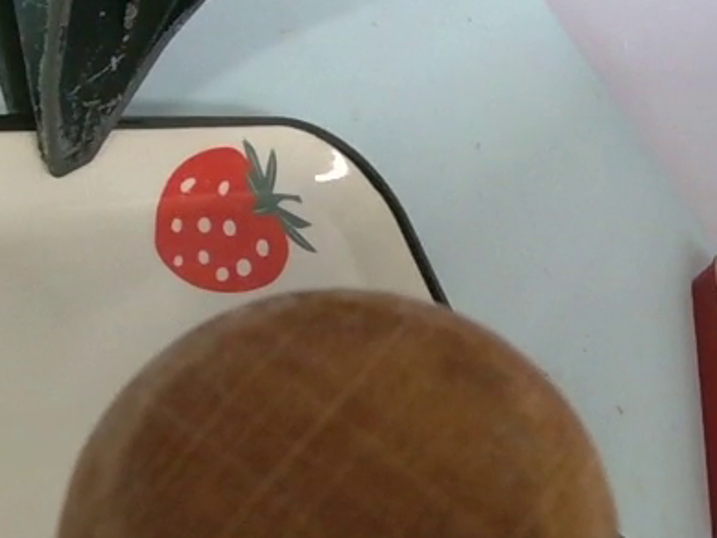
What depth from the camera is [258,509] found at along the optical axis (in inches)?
2.37

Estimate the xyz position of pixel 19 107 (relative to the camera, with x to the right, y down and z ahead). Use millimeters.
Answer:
(-85, -40, 201)

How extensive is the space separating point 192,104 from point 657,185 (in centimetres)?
37.8

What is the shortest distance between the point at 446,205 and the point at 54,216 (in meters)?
0.186

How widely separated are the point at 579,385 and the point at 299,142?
0.175 meters

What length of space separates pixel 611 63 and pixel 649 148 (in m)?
0.065

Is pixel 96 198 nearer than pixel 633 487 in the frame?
Yes

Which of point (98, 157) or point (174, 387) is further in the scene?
point (98, 157)

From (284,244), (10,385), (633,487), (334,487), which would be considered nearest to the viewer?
(334,487)

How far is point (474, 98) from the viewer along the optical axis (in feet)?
1.370

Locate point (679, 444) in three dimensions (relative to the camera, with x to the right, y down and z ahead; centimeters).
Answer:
(16.4, 9.0, 39.9)

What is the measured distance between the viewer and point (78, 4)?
168 mm

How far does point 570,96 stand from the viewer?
0.511 m

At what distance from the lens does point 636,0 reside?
1.762 ft

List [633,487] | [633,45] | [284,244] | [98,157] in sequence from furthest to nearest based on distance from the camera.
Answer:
[633,45], [633,487], [284,244], [98,157]

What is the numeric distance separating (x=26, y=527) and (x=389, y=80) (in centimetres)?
25.8

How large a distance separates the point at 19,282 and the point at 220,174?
0.078 meters

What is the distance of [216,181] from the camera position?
9.94 inches

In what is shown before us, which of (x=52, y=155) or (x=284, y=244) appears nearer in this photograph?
(x=52, y=155)

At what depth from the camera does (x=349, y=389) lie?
67 mm

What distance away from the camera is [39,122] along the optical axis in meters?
0.193

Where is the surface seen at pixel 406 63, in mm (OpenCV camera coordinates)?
(23, -97, 385)

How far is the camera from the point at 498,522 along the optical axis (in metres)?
0.060
